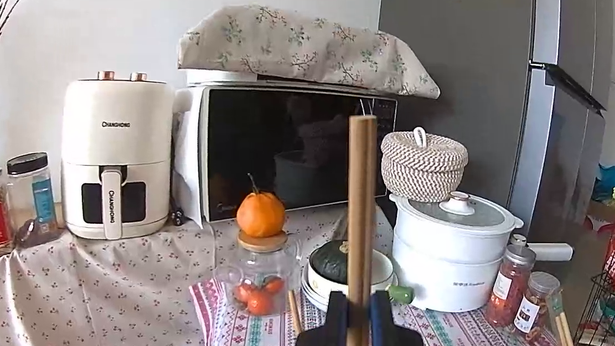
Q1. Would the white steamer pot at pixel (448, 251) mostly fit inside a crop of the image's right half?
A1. yes

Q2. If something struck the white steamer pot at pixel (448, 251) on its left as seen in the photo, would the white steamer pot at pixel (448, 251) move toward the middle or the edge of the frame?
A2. the edge

